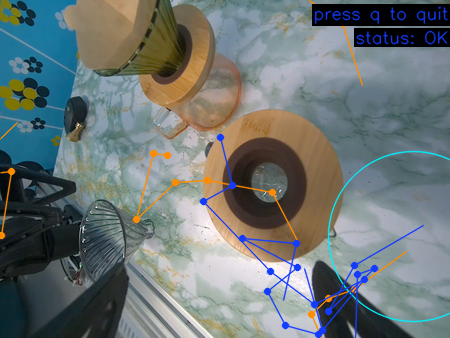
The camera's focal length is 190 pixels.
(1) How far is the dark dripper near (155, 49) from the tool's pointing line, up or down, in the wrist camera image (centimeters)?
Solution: up by 9.7
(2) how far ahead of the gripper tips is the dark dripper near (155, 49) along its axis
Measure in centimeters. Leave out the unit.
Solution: 11.3
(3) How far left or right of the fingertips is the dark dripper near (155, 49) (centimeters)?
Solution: left by 4.9
